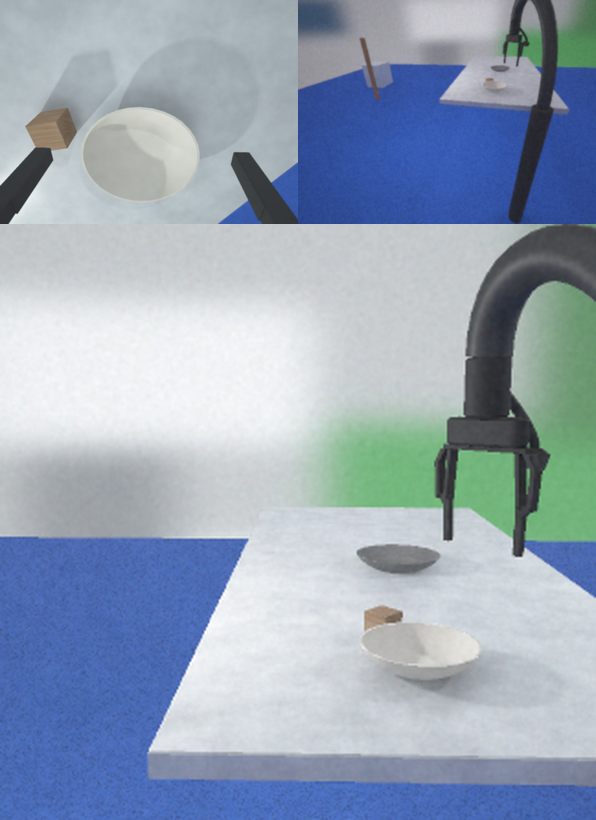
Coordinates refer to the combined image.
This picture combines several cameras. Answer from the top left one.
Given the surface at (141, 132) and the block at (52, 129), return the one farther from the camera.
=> the surface at (141, 132)
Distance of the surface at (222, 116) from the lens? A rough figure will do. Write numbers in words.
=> two hundred seventy-five millimetres
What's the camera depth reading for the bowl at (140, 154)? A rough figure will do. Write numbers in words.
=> two hundred ninety-nine millimetres
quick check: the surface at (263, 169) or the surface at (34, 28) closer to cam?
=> the surface at (34, 28)
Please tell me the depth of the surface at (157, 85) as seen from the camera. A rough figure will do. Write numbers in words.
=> two hundred fifty-seven millimetres
